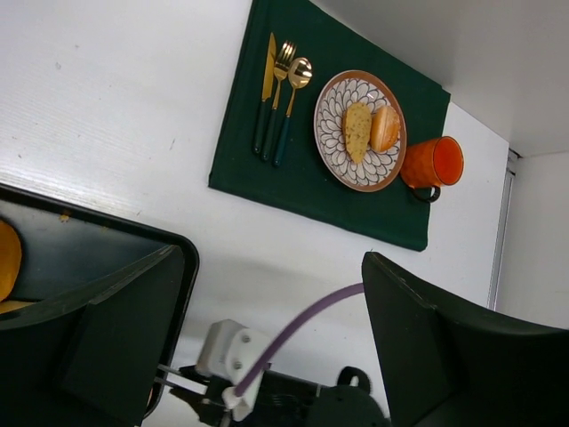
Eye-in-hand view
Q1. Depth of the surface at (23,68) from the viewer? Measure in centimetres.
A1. 39.0

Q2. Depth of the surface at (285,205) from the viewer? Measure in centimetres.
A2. 55.0

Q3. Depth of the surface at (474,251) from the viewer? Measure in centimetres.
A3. 81.0

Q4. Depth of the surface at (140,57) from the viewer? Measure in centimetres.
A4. 45.2

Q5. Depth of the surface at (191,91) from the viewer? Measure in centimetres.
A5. 48.5

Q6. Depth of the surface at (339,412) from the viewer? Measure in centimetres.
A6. 23.9

